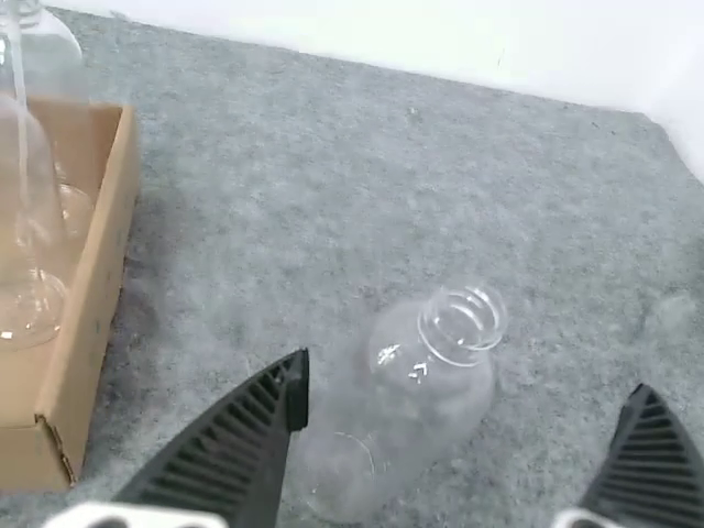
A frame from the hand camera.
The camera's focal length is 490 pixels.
Question: depth of the surface at (x=132, y=318)
A: 48.1 centimetres B: 22.9 centimetres C: 69.7 centimetres D: 33.2 centimetres
Answer: B: 22.9 centimetres

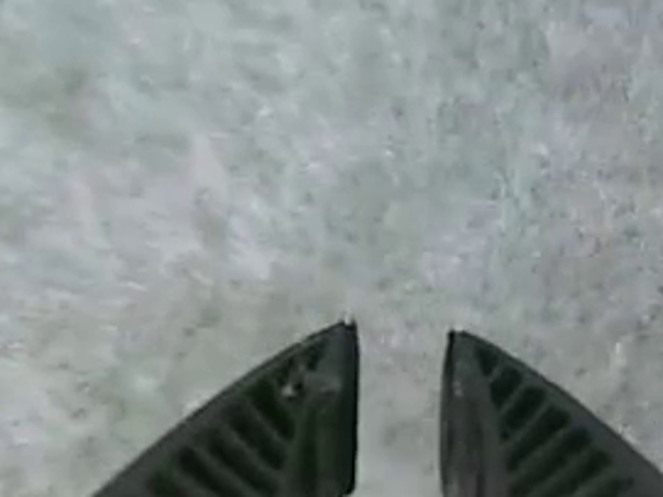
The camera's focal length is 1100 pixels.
Question: depth of the surface at (x=588, y=135)
A: 71.1 centimetres B: 20.7 centimetres C: 11.2 centimetres D: 38.4 centimetres
Answer: B: 20.7 centimetres

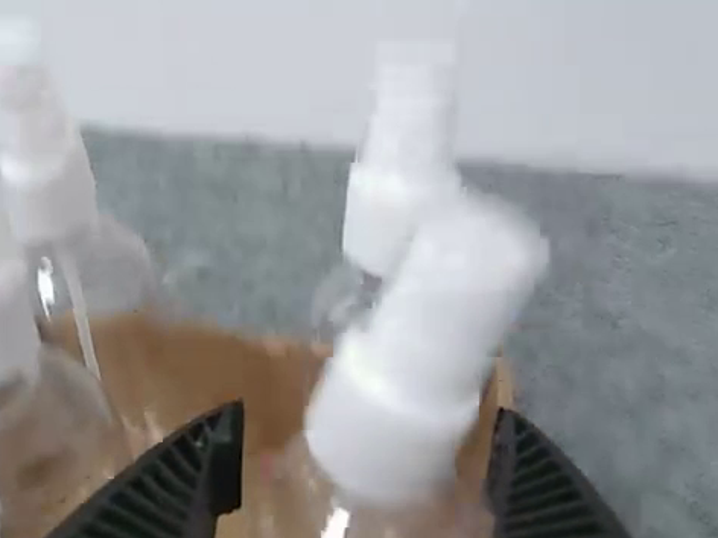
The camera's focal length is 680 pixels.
Question: depth of the surface at (x=537, y=202)
A: 33.6 centimetres B: 59.2 centimetres C: 104.4 centimetres D: 184.1 centimetres
Answer: A: 33.6 centimetres

